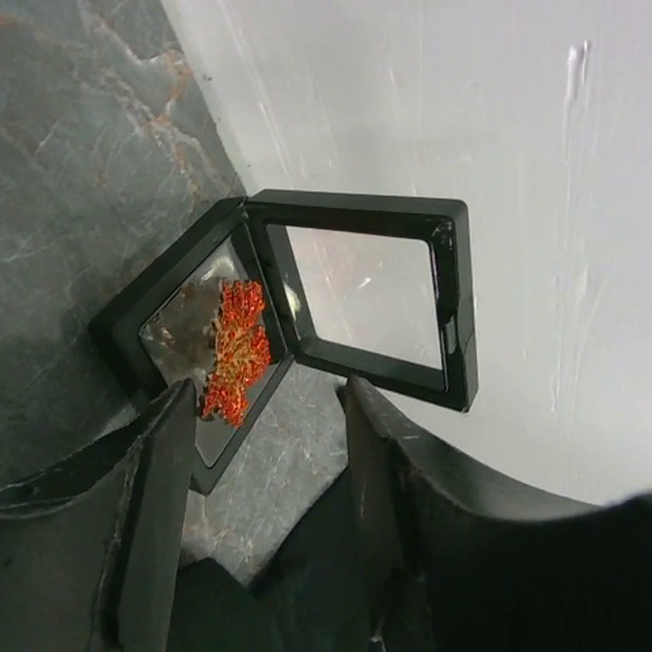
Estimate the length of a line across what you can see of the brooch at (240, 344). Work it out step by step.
Real span ≈ 4.7 cm
Endpoints: (230, 425), (249, 281)
Span in pixels = √((249 − 230)² + (425 − 281)²) = 145 px
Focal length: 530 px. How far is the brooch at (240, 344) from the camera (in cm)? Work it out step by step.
Distance from the camera = focal length × real span / span in pixels = 530 × 4.7 / 145 = 17.2 cm
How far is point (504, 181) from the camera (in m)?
0.185
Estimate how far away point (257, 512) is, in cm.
21.2
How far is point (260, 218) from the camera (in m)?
0.173
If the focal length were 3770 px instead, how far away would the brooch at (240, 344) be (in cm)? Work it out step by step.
Distance from the camera = focal length × real span / span in pixels = 3770 × 4.7 / 145 = 122.2 cm
